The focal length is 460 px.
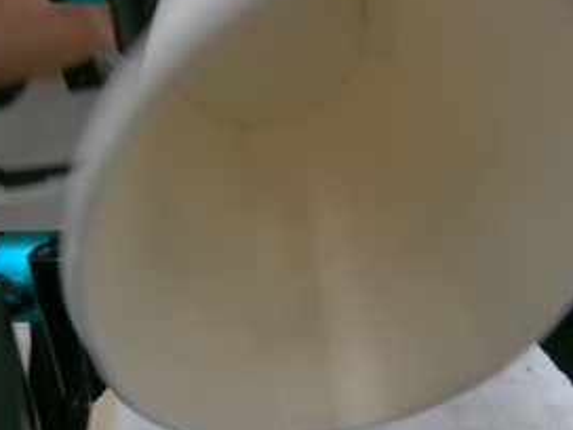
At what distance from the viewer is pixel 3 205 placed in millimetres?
1326

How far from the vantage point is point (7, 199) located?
1.347 metres

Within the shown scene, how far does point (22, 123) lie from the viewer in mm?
1622

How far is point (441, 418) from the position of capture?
18.5cm

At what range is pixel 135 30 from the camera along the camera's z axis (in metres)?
0.096

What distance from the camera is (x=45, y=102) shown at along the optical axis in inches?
68.56

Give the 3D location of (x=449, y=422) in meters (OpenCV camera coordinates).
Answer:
(0.066, 0.084, 0.184)

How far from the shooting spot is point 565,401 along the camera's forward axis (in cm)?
18.6

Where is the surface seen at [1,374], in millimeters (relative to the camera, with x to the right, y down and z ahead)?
(-34, 19, 54)

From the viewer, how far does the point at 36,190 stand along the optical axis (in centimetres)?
136.4

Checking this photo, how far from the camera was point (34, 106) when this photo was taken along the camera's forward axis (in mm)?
1726

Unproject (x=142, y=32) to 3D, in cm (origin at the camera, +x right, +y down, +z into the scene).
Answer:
(-3.0, -3.8, 9.6)
